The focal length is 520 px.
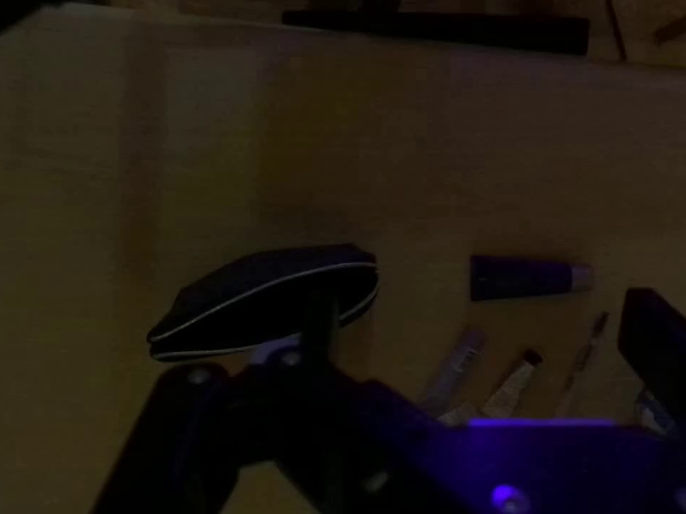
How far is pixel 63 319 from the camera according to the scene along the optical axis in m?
0.52

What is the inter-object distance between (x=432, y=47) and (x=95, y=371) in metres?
0.45

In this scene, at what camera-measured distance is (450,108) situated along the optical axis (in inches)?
18.93

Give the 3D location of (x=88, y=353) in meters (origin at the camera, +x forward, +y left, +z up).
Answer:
(0.529, 0.245, -0.094)

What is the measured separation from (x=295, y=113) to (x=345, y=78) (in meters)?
0.06

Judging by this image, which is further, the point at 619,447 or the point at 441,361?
the point at 441,361

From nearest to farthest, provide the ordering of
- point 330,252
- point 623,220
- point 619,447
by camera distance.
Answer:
point 619,447
point 330,252
point 623,220

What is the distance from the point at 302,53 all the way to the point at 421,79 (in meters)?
0.11

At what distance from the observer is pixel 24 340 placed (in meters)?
0.53

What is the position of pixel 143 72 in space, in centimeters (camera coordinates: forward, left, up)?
(47.9, 17.5, 16.3)

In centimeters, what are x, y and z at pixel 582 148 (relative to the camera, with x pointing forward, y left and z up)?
(48.6, -22.9, 10.5)

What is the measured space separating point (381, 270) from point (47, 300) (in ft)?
1.04

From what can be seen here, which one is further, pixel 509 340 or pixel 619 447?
pixel 509 340

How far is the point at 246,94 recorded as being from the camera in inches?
18.97

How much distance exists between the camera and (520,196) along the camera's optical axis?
0.49m

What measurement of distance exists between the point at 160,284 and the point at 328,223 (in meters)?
0.17

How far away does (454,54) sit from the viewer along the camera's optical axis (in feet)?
1.55

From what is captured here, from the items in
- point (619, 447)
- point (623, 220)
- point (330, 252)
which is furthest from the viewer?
point (623, 220)

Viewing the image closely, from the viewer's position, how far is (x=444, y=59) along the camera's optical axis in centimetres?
47.3

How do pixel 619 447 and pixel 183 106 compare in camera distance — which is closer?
pixel 619 447

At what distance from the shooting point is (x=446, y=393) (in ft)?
1.72

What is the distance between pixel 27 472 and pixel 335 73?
500 mm

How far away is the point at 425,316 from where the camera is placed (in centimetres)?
51.5
